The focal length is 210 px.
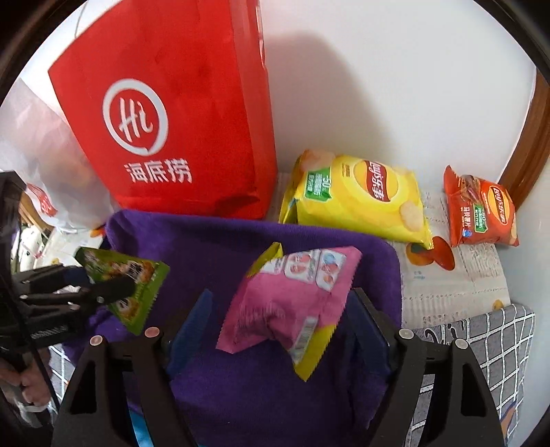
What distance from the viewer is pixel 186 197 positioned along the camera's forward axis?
212mm

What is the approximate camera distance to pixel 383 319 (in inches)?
3.10

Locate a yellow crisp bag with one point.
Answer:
(361, 199)

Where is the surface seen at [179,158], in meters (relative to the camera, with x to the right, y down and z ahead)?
(-0.092, -0.070, 0.171)

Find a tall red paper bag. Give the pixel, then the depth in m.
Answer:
[179,131], 0.147 m

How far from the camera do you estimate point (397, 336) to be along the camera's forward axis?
6.7cm

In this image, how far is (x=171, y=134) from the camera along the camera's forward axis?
0.494 ft

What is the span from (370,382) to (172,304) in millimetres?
197

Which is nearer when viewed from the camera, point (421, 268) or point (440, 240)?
point (421, 268)

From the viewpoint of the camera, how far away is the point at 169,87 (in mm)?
113

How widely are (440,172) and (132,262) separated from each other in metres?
0.439

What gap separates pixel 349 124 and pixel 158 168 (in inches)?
9.62

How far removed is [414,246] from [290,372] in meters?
0.205

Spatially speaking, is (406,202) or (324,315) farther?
(406,202)

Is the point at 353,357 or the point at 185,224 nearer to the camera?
the point at 353,357

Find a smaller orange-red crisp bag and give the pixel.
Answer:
[481,213]

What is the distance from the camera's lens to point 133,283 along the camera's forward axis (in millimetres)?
143

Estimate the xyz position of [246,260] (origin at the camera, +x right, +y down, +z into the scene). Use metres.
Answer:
(-0.033, 0.027, 0.217)

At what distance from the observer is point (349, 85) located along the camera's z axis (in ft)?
0.687

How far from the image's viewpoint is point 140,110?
130 millimetres
